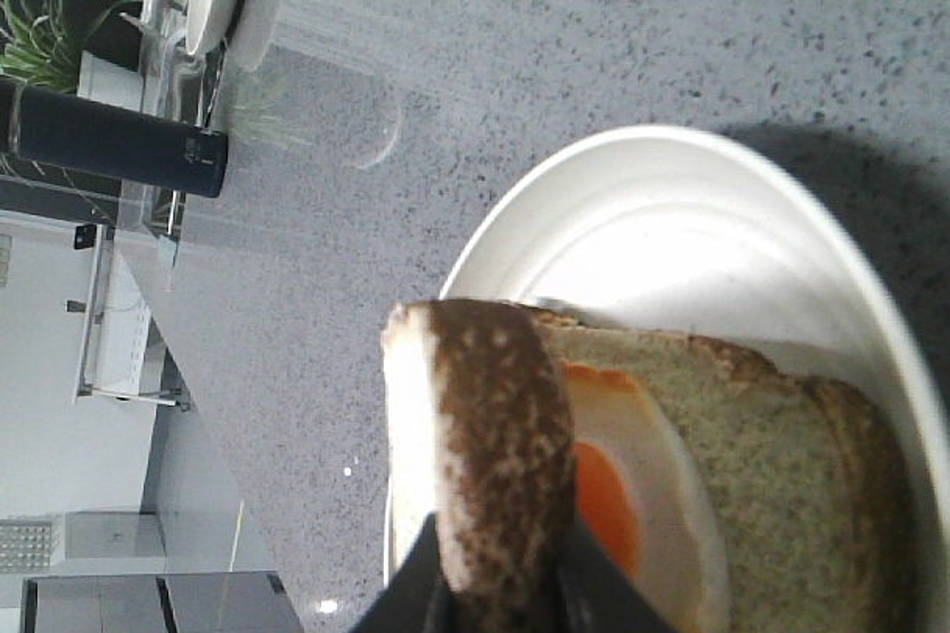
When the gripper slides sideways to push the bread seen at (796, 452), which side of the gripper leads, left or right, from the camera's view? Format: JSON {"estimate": "right"}
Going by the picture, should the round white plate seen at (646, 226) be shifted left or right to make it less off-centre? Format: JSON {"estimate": "left"}
